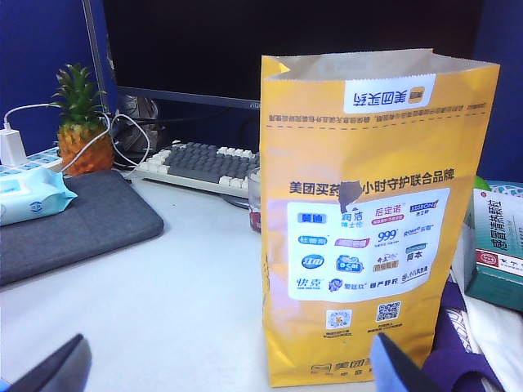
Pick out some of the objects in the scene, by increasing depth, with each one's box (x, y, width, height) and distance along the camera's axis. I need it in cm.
1. yellow paper bag: [260, 49, 238, 337], 23.5 cm
2. purple fabric item: [422, 282, 81, 110], 29.1 cm
3. green medicine box: [465, 189, 58, 122], 34.1 cm
4. blue wipes package: [0, 168, 77, 57], 58.2 cm
5. clear glass cup: [248, 167, 13, 65], 58.8 cm
6. dark gray mat: [0, 170, 163, 116], 59.7 cm
7. black computer monitor: [103, 0, 379, 109], 62.9 cm
8. computer keyboard: [136, 142, 123, 56], 71.6 cm
9. pineapple: [52, 64, 62, 112], 73.3 cm
10. white power adapter: [0, 127, 28, 40], 75.7 cm

